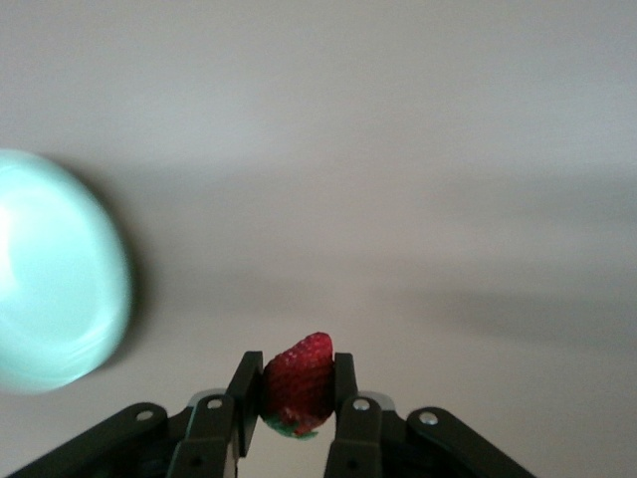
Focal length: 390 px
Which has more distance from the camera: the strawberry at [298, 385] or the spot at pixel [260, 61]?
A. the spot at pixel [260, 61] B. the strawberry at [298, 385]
A. the spot at pixel [260, 61]

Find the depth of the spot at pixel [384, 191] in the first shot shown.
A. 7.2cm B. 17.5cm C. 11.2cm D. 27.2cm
D. 27.2cm

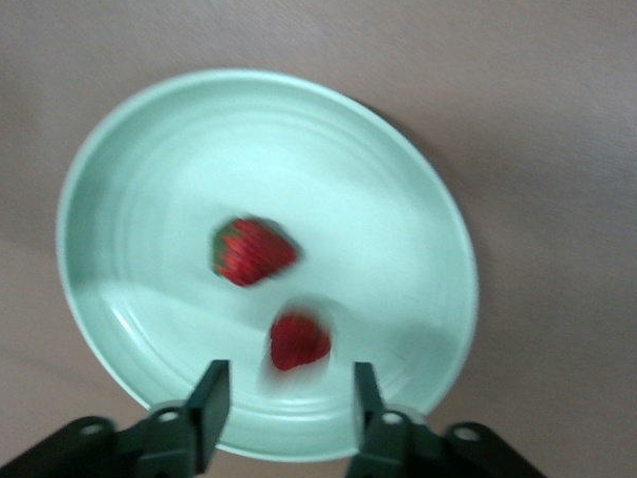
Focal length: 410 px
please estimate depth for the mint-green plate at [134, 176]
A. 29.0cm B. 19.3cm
B. 19.3cm

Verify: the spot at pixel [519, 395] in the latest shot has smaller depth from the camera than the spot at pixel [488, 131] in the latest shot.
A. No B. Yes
A. No

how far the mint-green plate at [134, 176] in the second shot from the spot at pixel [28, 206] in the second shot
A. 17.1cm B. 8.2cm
B. 8.2cm

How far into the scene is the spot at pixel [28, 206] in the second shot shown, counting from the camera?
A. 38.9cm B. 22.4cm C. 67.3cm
B. 22.4cm

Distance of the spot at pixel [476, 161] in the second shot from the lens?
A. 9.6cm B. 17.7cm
B. 17.7cm

